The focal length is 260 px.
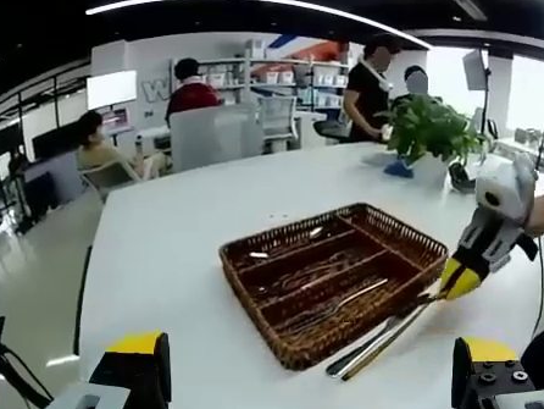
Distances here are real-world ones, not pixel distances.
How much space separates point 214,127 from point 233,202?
66.4cm

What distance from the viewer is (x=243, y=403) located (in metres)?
0.230

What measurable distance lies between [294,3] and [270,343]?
4.493 m

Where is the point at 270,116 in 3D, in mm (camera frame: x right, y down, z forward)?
(-46, -1096, 3092)

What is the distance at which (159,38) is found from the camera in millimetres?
4367

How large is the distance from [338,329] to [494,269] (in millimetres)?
209

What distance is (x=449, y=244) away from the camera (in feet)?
1.558

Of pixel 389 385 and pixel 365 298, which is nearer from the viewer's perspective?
pixel 389 385

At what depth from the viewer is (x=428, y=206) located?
0.652m

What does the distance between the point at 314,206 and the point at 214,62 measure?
540.7 cm

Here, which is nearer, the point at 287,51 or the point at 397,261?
the point at 397,261

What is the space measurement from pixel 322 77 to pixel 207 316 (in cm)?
610.6

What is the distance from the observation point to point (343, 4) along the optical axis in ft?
11.807

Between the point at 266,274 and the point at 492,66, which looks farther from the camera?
the point at 492,66

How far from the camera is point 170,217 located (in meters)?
0.677

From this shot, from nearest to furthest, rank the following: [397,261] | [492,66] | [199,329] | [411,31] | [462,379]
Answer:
[462,379], [199,329], [397,261], [492,66], [411,31]

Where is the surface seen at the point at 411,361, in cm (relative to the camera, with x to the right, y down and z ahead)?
(17.3, 20.6, 25.0)

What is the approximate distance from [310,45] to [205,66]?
2.509 metres

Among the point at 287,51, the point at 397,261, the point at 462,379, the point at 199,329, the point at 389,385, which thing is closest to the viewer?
the point at 462,379

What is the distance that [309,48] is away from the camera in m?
5.319

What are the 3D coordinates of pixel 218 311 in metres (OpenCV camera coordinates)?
(-0.087, 0.165, 0.371)

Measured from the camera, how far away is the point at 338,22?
4.743 metres

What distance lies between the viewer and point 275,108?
10.019ft
